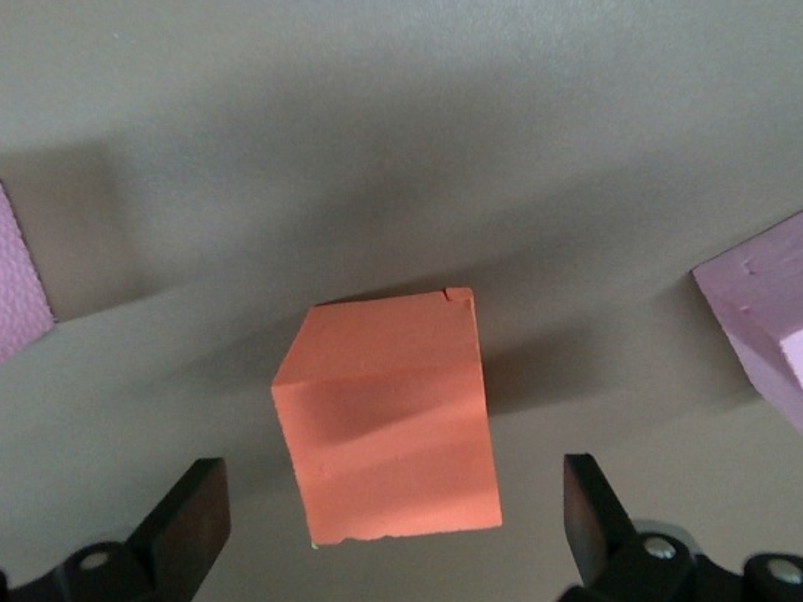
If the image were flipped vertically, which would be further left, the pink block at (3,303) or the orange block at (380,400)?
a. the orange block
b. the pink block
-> b
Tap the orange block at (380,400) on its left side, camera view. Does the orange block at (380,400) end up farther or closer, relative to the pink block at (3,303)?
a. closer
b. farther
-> b
